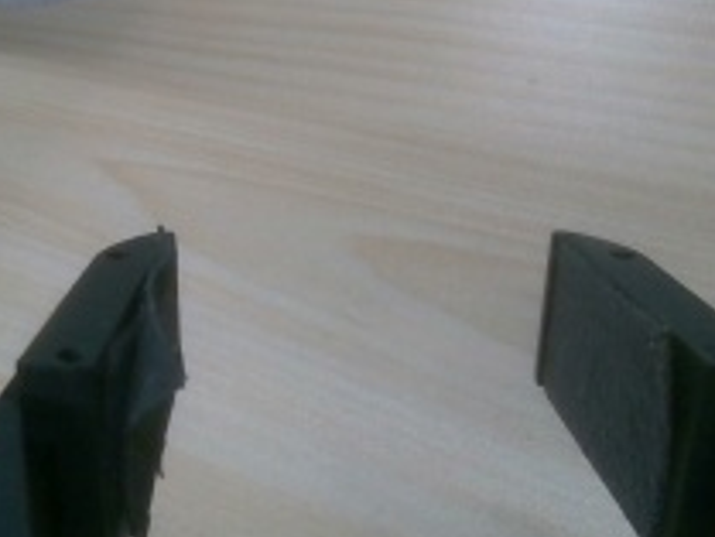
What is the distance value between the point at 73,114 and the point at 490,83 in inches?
5.19

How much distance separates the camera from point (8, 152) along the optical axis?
0.755ft

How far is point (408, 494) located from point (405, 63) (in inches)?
4.92

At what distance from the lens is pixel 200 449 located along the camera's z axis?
171 mm

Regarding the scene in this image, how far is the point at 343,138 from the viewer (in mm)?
210

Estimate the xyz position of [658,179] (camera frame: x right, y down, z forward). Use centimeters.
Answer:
(7.3, -2.2, 18.8)

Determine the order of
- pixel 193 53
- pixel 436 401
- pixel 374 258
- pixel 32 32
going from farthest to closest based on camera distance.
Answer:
pixel 32 32
pixel 193 53
pixel 374 258
pixel 436 401

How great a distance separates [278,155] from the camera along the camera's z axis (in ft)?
0.692

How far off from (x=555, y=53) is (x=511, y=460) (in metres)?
0.117

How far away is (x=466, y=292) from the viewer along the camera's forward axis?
180mm

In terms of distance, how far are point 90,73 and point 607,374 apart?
209 millimetres

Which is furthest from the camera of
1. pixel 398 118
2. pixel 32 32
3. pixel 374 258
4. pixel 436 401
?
pixel 32 32

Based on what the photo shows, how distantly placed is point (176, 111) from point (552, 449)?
0.146 metres

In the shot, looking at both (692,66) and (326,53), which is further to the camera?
(326,53)

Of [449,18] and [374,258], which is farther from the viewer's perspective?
[449,18]

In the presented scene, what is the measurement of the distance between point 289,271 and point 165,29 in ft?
0.365

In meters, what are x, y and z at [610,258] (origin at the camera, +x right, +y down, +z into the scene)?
(0.031, -0.001, 0.094)

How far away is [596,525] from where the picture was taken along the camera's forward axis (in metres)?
0.151

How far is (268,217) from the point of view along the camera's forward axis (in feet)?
0.659

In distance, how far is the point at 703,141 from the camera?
0.191m

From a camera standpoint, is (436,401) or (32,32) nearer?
(436,401)

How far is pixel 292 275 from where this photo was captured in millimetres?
190

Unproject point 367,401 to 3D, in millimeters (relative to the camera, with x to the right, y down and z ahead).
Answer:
(2, 30, 171)
